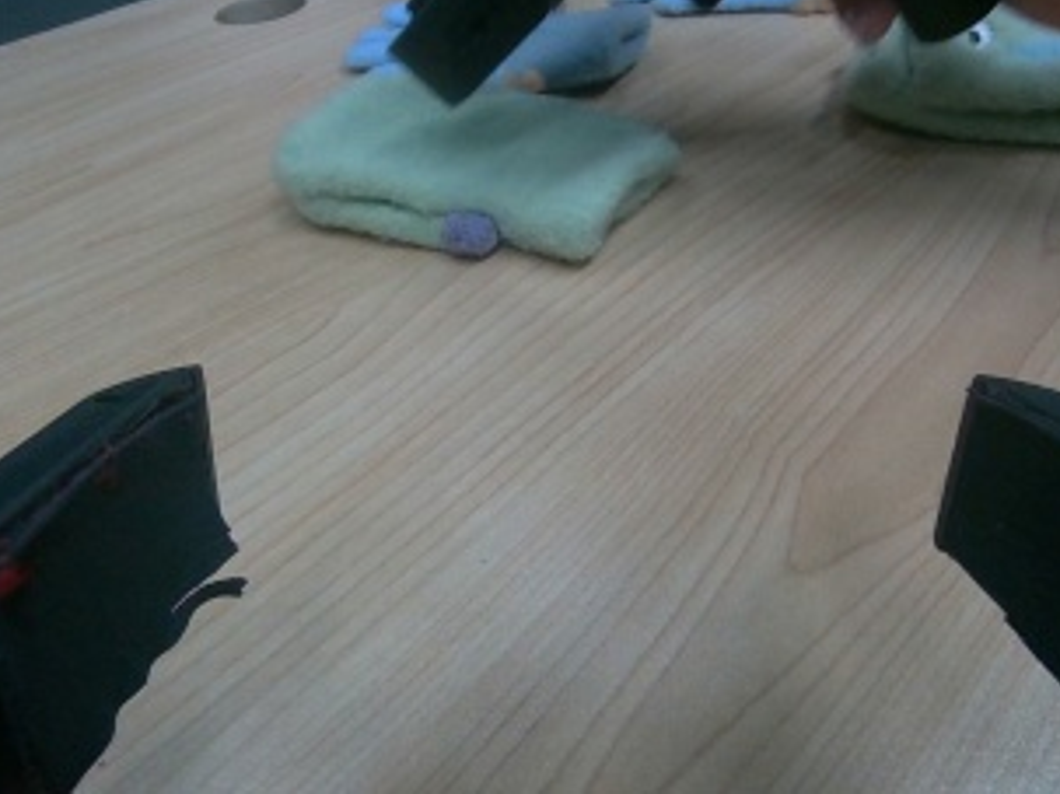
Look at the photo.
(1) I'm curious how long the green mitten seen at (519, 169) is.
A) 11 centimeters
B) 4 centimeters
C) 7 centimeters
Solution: A)
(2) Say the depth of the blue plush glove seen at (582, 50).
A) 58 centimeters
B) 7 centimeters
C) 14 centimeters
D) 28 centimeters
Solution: D)
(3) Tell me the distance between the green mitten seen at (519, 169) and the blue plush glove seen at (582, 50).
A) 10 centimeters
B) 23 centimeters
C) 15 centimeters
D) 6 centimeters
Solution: A)
